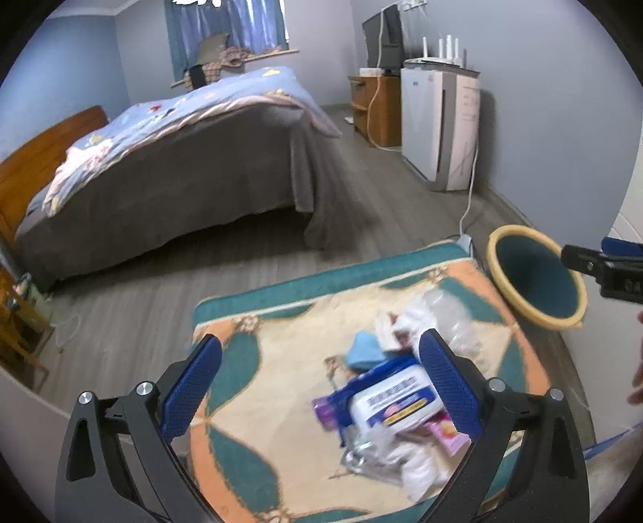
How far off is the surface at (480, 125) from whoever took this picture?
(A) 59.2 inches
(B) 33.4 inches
B
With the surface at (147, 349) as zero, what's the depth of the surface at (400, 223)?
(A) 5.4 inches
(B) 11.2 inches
B
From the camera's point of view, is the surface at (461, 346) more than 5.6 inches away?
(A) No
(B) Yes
B
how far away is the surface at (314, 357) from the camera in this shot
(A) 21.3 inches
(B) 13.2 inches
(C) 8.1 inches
B
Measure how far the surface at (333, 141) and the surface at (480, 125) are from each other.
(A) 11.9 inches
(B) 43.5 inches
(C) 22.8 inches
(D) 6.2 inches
B
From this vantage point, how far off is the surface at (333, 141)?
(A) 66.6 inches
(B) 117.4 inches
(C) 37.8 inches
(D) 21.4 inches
A
